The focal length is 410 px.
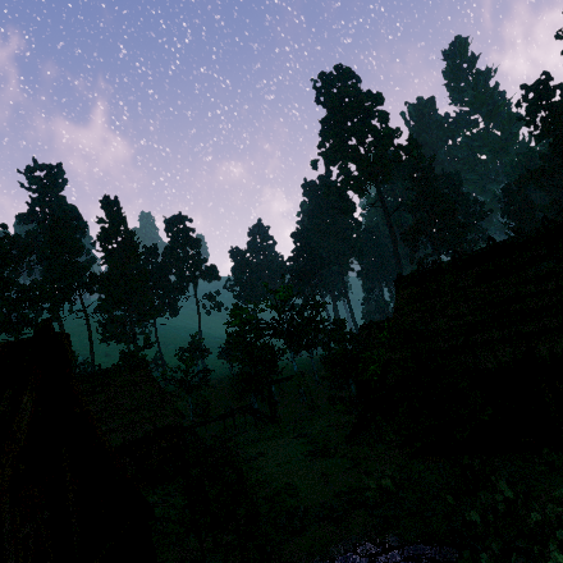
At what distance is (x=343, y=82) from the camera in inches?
2999

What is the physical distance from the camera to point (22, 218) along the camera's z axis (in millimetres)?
68507

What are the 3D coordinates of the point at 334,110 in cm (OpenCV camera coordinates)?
(952, -3125, 7340)

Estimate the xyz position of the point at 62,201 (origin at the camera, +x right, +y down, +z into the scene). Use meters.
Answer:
(-38.44, -14.19, 69.66)

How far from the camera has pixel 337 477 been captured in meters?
19.1

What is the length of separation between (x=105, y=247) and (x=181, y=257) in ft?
43.6

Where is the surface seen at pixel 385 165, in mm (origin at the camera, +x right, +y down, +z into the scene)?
(16727, -18934, 66000)

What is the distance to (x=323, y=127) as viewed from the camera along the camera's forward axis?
2936 inches

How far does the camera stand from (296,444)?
25906 millimetres

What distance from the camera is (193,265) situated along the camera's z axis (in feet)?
244

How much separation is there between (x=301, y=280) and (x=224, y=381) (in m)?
22.4

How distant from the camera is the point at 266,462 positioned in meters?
24.0

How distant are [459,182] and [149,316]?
59.4 meters

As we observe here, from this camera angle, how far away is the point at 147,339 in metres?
62.6

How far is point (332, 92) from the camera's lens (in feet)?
249
